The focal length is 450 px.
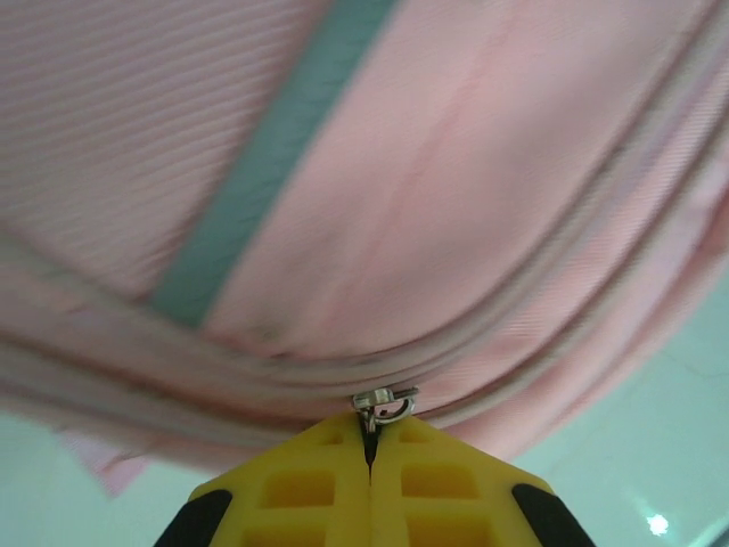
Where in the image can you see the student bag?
(456,205)

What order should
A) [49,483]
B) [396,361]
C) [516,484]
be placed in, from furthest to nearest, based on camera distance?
[49,483] → [396,361] → [516,484]

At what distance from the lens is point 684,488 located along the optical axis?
9.15 inches

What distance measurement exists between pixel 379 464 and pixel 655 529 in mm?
241

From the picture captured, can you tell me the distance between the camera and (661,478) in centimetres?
23.0

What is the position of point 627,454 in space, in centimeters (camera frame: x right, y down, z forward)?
(13.3, 9.2, 22.5)

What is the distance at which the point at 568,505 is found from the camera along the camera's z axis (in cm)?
21.9

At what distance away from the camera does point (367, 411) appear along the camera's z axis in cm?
8.8

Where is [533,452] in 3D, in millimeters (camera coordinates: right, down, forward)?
(81, 87, 214)

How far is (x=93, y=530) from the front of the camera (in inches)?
6.96

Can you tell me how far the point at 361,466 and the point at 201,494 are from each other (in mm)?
24

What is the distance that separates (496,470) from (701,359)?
0.228 metres

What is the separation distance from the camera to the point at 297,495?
0.233 feet

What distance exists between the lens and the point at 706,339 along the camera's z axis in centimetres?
23.3

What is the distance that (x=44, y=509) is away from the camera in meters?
0.173

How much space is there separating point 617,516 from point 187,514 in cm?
24.4

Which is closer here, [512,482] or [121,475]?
[512,482]
